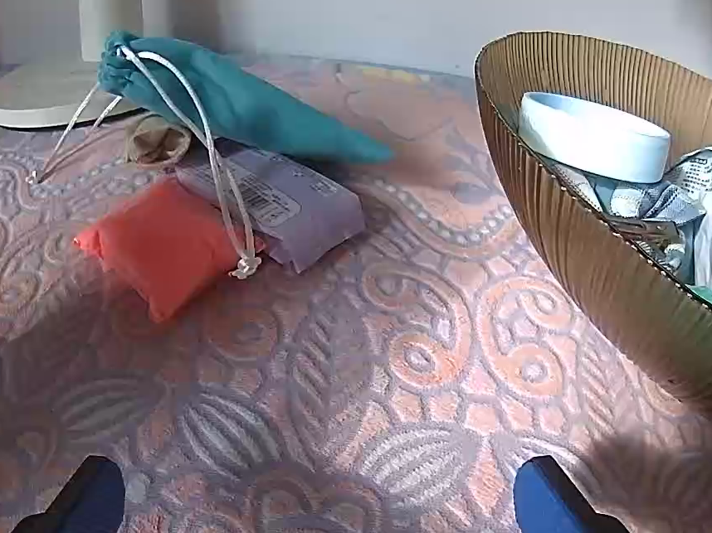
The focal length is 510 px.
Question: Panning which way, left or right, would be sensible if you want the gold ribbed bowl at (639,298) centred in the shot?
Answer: right

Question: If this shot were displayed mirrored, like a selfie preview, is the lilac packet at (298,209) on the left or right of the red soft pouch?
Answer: left

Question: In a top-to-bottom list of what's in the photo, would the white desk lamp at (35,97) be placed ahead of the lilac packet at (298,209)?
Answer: yes

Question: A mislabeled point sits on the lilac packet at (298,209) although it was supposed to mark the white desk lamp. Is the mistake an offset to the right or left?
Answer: right

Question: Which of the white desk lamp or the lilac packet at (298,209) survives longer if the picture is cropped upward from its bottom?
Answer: the white desk lamp

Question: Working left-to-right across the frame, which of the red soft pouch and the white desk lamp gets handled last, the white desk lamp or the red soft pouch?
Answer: the red soft pouch

